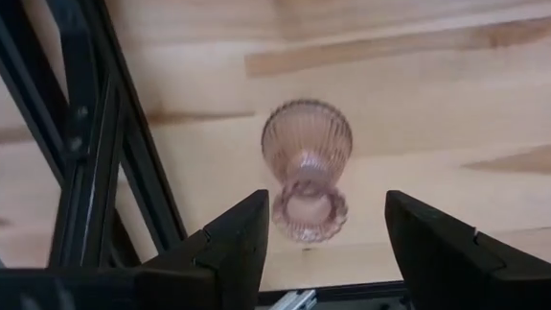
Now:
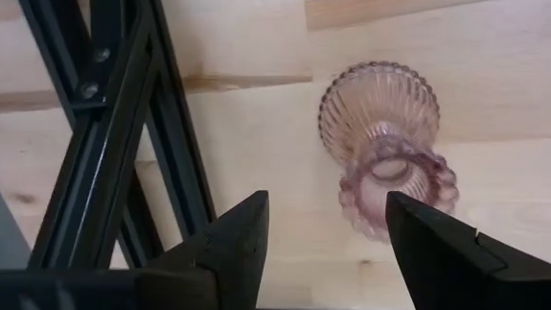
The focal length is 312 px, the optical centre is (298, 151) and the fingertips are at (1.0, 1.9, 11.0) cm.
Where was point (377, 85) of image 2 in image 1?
[303, 120]
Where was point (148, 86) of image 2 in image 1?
[119, 130]
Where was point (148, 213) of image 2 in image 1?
[121, 227]
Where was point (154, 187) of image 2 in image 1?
[125, 205]
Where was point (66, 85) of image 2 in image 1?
[45, 134]
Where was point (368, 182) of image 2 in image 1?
[295, 200]
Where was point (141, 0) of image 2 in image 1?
[108, 62]
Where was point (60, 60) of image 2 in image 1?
[38, 113]
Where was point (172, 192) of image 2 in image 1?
[145, 210]
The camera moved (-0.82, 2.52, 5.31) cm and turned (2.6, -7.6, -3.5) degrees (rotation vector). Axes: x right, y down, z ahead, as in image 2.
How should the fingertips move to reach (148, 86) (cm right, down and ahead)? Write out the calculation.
In image 1: (119, 130)
Lens distortion: small
Corrected for the turn = (119, 130) rotated by (-2.6, 7.6, 3.5) degrees = (172, 136)
Parallax in y = 136 − 86 = 50 px
Pixels from centre = 136 − 151 = -15 px
Depth = (focal length × move down − pixels from centre × move ahead) ÷ parallax = (312 × 2.52 − (-15) × 5.31) ÷ 50 = (786.24 − (-79.65)) ÷ 50 = 865.89 ÷ 50 = 17.3 cm
Right of the camera = (x − centre x) × depth ÷ focal length = (148 − 298) × 17.3 ÷ 312 = -8.3 cm
Down from the camera = (y − centre y) × depth ÷ focal length = (86 − 151) × 17.3 ÷ 312 = -3.6 cm
Offset = (right, down, depth) − fingertips = (-8.3, -3.6, 17.3) − (1.0, 1.9, 11.0) = (-9.3, -5.5, 6.3) cm
Between the fingers? no
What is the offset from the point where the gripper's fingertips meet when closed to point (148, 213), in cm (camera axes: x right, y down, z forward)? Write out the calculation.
In image 1: (121, 227)
Lens distortion: small
Corrected for the turn = (121, 227) rotated by (-2.6, 7.6, 3.5) degrees = (166, 228)
Parallax in x = 166 − 148 = 18 px
Pixels from centre = 166 − 298 = -132 px
Depth = (focal length × move right − pixels from centre × move ahead) ÷ parallax = (312 × (-0.82) − (-132) × 5.31) ÷ 18 = (-255.84 − (-700.92)) ÷ 18 = 445.08 ÷ 18 = 24.7 cm
Right of the camera = (x − centre x) × depth ÷ focal length = (148 − 298) × 24.7 ÷ 312 = -11.9 cm
Down from the camera = (y − centre y) × depth ÷ focal length = (213 − 151) × 24.7 ÷ 312 = 4.9 cm
Offset = (right, down, depth) − fingertips = (-11.9, 4.9, 24.7) − (1.0, 1.9, 11.0) = (-12.9, 3.0, 13.7) cm
Between the fingers? no
